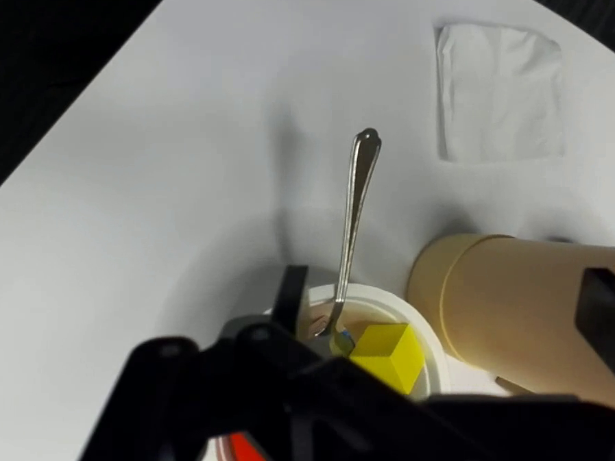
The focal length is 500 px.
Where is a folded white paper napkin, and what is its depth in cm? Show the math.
Position in the image: (500, 92)
Edge pixels: (498, 24), (501, 162)
Apparent span = √((501 - 498)² + (162 - 24)²) = 138 px
Actual span ≈ 10.5 cm
Distance = focal length · actual span / apparent span = 500 · 10.5 / 138 = 38.0 cm
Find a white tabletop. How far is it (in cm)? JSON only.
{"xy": [110, 185], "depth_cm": 29.3}
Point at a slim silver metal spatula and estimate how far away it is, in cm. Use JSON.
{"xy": [352, 219], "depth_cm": 27.7}
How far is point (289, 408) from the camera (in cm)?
9.6
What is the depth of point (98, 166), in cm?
29.0
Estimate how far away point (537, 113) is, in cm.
39.4
